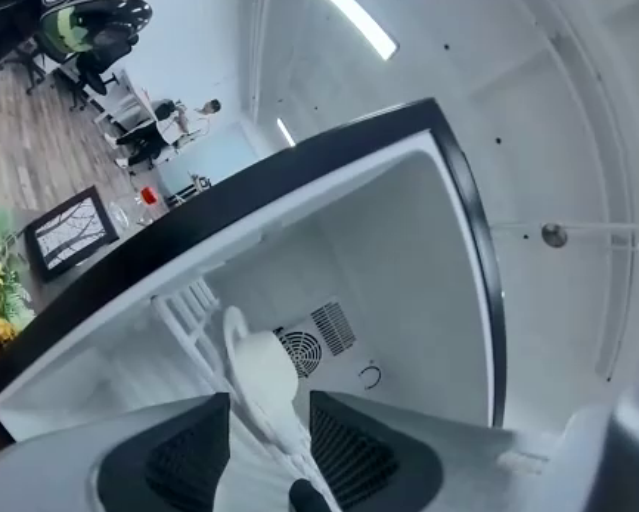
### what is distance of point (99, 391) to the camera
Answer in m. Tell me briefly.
About 0.166 metres from the camera.

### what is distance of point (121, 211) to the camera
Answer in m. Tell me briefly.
About 0.317 metres from the camera.

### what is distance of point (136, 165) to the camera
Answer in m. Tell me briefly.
About 3.114 metres from the camera.

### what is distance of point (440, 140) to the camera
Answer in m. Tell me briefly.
About 0.137 metres from the camera.

